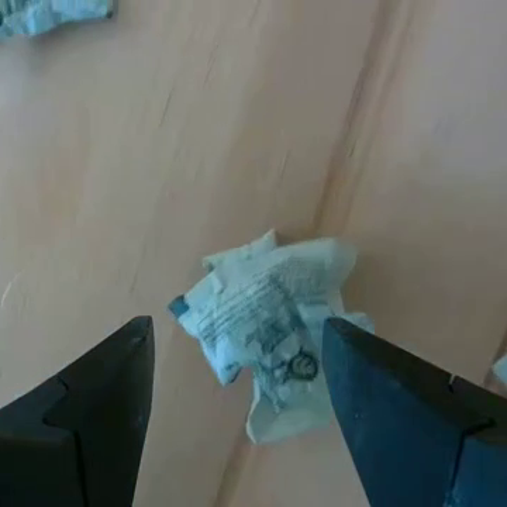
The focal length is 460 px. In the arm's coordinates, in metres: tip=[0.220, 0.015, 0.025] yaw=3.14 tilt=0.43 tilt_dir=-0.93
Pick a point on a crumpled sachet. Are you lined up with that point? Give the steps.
Crumpled sachet: at (269, 327)
Going straight down, the gripper lands at: (249, 330)
Offset right in the picture ≈ 0.005 m
Offset up in the picture ≈ 0.000 m
Picture right, in the arm's axes = (cos(yaw), sin(yaw)) = (cos(3.14), sin(3.14)) = (-1.000, 0.002)
Picture up, in the arm's axes = (-sin(yaw), cos(yaw)) = (-0.002, -1.000)
Move = offset right · picture right + offset up · picture up = 0.005 · (-1.000, 0.002) + 0.000 · (-0.002, -1.000) = (-0.005, 0.000) m
Target = tip + move = (0.220, 0.015) + (-0.005, 0.000) = (0.215, 0.015) m
Length of the move = √((-0.005)² + 0.000²) = 0.005 m
Lined up (within 0.02 m)? 0.005 < 0.02, so yes
